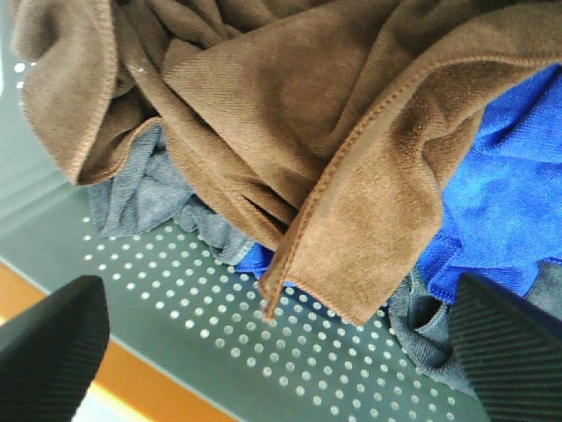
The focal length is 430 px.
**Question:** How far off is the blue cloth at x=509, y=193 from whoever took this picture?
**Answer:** 21 cm or so.

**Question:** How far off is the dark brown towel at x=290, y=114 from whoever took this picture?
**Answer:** 20 cm or so.

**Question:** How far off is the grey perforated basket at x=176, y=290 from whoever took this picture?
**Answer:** 26 cm or so.

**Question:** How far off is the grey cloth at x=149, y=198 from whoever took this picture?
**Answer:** 28 cm or so.

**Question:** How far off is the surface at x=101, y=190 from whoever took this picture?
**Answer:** 27 cm or so.

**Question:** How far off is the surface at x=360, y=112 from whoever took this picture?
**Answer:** 18 cm or so.

